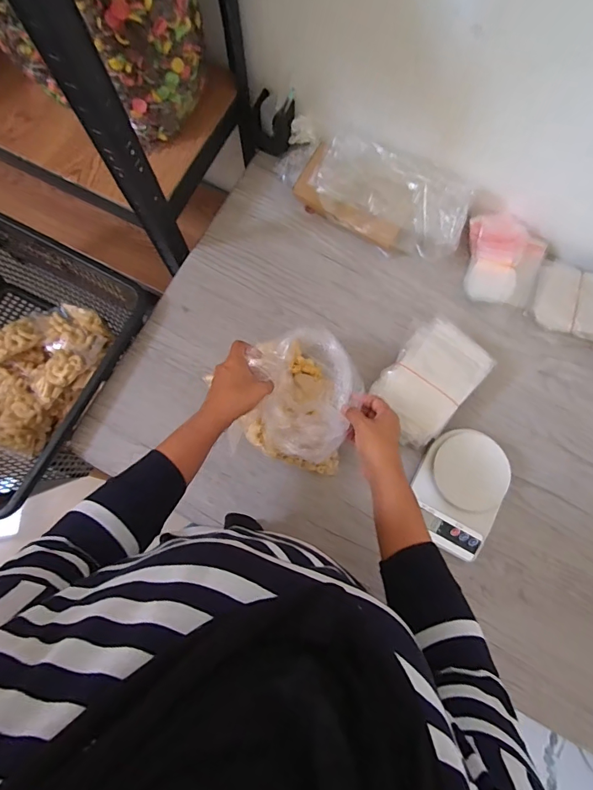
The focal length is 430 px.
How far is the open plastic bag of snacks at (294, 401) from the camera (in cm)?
64.4
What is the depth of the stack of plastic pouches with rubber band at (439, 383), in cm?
67.7
